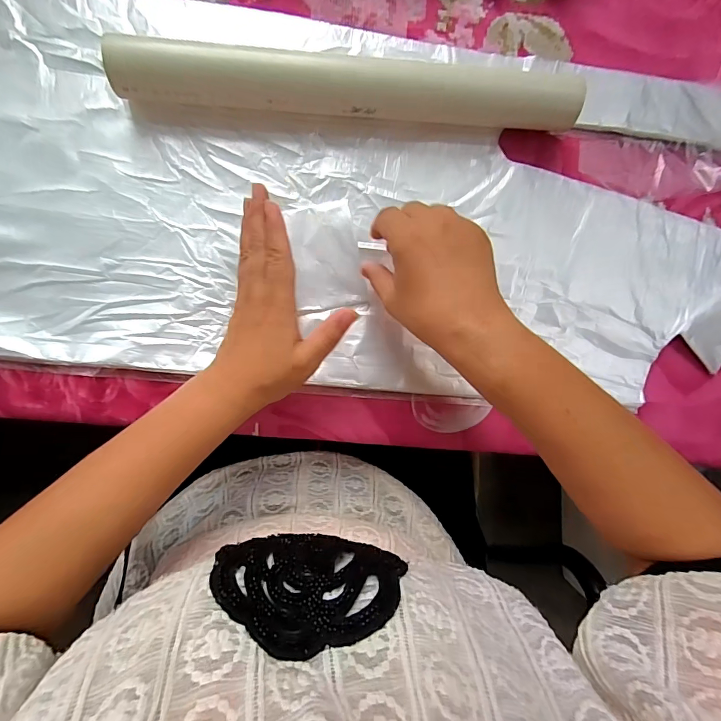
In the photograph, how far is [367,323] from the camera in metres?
0.336

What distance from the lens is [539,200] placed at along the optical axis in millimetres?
344

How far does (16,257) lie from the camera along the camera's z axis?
30.2 cm

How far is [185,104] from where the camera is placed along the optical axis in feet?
0.981

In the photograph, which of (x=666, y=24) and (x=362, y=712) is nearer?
(x=362, y=712)

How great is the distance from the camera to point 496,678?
0.573 ft

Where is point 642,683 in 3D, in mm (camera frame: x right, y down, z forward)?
(129, 148, 179)

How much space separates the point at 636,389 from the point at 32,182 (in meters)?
0.527

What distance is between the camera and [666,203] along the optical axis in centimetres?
36.1

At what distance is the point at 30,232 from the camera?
30.1 centimetres

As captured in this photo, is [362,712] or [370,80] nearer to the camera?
[362,712]

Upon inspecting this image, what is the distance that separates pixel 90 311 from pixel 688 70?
1.857ft

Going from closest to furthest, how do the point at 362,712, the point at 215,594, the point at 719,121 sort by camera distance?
the point at 362,712, the point at 215,594, the point at 719,121

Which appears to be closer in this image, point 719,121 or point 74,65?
point 74,65

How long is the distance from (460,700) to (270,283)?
9.79 inches

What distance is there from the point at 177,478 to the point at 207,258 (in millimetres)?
172

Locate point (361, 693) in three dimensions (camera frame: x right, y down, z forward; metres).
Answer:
(0.000, 0.145, 0.171)

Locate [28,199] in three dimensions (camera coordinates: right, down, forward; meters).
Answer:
(-0.250, -0.122, 0.296)

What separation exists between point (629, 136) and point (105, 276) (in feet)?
1.531

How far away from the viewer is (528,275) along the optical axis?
350 mm

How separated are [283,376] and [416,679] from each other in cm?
18.1

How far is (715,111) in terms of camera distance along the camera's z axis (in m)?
0.344

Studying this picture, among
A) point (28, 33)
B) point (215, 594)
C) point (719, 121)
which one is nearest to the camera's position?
point (215, 594)
